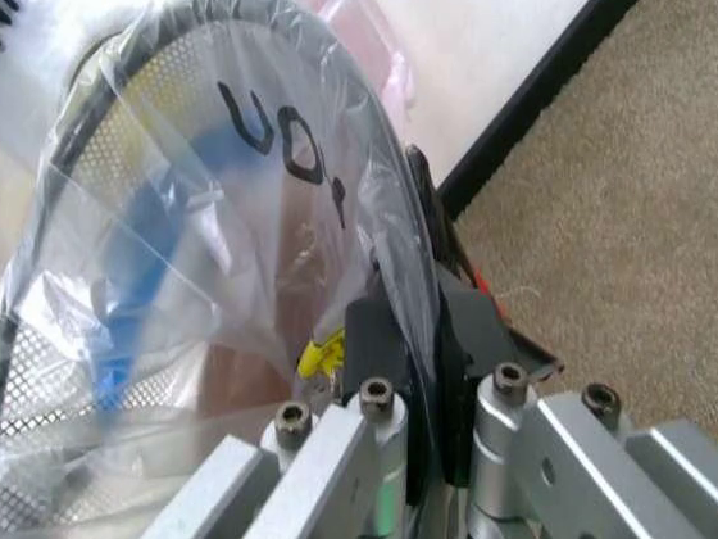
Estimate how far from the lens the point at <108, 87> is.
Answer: 0.177 m
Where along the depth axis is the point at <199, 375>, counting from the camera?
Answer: 0.219 m
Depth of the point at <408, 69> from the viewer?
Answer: 0.348 m
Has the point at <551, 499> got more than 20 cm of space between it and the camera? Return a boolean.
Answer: false
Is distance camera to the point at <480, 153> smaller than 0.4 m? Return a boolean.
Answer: false
